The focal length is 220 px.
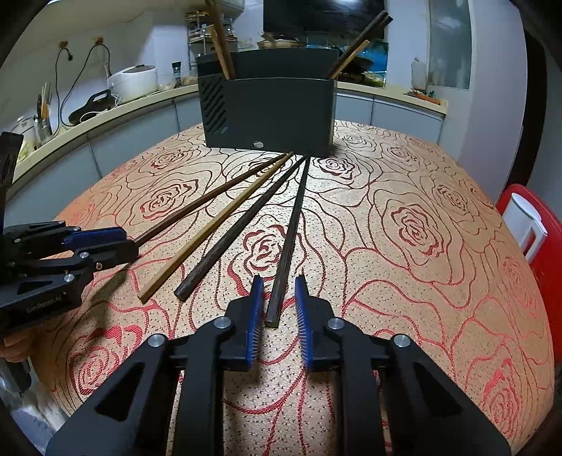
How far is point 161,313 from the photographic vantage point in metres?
0.12

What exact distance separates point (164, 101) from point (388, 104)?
3.367 ft

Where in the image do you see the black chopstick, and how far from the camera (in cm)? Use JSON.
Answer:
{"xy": [293, 228], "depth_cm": 17.5}

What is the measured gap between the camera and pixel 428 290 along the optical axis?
0.407 feet

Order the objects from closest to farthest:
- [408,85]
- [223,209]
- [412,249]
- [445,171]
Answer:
[412,249]
[223,209]
[445,171]
[408,85]

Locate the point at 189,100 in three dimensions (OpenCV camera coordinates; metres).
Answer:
(-0.420, -0.610, 0.820)

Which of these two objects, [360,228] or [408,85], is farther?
[408,85]

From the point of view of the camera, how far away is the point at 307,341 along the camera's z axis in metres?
0.07

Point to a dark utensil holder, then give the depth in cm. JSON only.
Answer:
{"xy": [278, 112], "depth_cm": 26.8}

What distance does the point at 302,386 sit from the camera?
86mm

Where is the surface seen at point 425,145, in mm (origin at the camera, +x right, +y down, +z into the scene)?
(358, -209, 410)

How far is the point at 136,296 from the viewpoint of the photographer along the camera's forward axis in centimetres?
12.2

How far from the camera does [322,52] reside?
22.2 cm

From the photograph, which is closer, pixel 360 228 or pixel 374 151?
pixel 360 228

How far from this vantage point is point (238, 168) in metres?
0.27

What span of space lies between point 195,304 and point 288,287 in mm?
60

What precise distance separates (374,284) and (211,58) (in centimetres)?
35.0

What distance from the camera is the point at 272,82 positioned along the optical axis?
0.24 metres

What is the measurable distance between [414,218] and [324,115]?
172 millimetres

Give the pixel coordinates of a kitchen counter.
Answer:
[105, 116]
